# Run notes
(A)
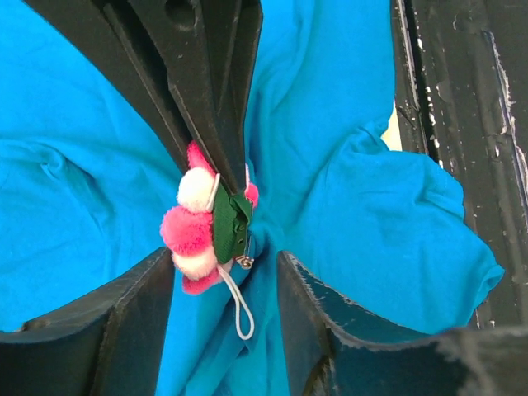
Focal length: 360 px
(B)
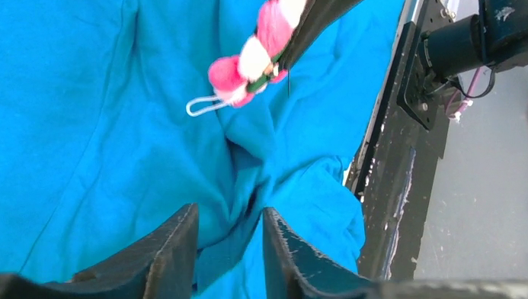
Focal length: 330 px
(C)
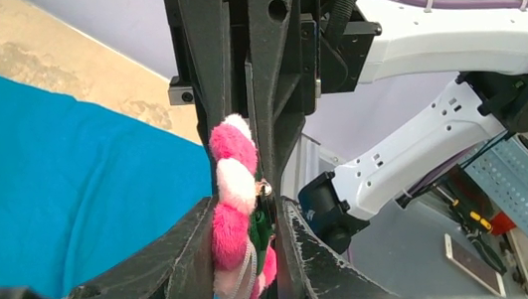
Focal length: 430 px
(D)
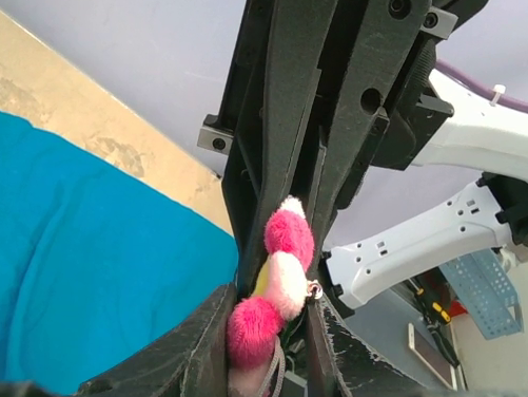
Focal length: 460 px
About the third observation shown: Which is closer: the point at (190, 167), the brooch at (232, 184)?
The brooch at (232, 184)
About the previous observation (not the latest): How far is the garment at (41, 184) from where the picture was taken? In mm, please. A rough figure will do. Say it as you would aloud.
Four hundred ninety-seven millimetres
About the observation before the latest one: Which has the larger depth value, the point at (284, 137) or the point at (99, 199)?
The point at (99, 199)
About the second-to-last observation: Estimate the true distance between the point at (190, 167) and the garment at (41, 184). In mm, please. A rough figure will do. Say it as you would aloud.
Two hundred seven millimetres
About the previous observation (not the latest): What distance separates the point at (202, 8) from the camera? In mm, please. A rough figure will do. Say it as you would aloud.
One hundred sixty-nine millimetres
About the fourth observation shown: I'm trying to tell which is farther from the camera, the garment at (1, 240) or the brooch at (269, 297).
The garment
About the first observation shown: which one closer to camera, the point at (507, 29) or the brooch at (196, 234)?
The brooch at (196, 234)
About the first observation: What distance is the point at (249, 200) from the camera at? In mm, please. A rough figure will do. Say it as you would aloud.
One hundred sixty-two millimetres
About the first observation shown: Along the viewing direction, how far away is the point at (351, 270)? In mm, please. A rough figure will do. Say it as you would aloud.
Two hundred fifty-seven millimetres
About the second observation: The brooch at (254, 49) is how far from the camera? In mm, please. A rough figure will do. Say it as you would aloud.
One hundred thirty-two millimetres
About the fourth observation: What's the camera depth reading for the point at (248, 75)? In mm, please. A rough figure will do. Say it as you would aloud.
One hundred ninety millimetres
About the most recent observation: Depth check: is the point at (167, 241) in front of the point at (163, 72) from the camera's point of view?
Yep
